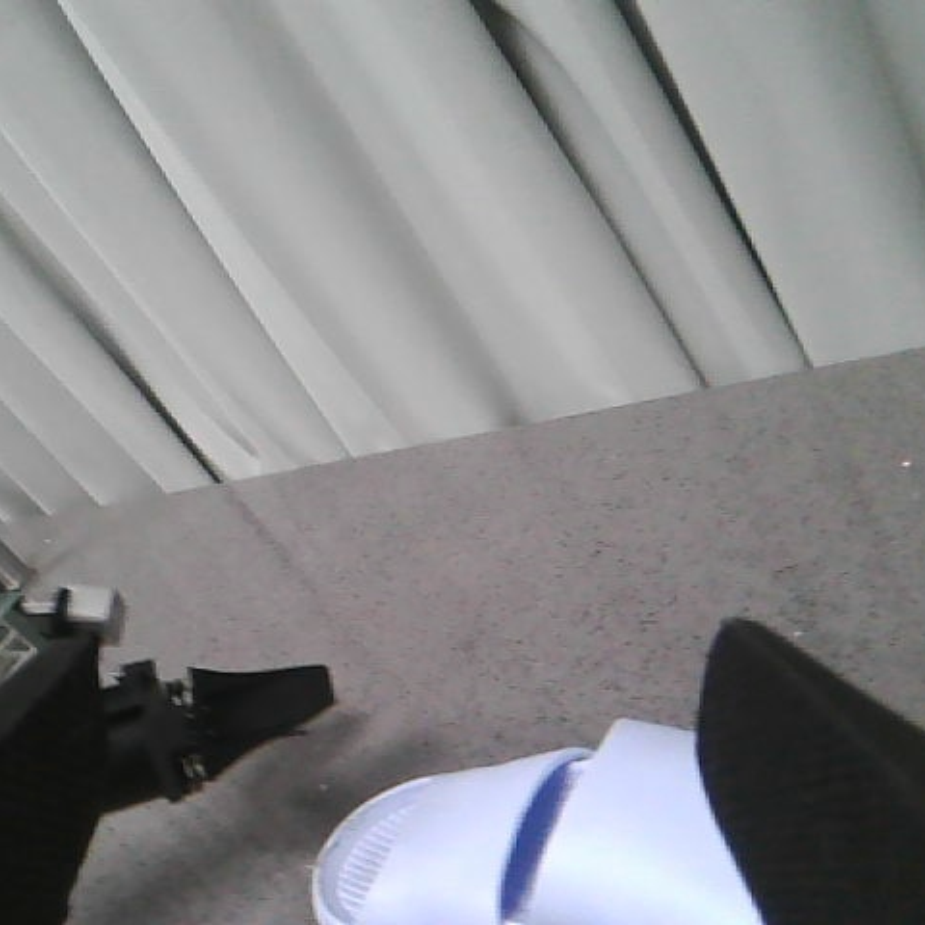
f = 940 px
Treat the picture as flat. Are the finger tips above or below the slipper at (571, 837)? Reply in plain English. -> In the picture, the finger tips are above the slipper at (571, 837).
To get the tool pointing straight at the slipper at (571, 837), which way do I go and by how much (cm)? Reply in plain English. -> The alignment correction needed for the slipper at (571, 837) in the tool frame is 5.7 centimetres right and 16.1 centimetres down.
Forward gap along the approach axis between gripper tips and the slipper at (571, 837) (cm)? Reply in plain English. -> Along the tool axis, the slipper at (571, 837) sits beyond the tool tip by 14.8 centimetres.
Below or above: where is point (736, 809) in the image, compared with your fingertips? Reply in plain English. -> Point (736, 809) appears below the fingertips in the image.
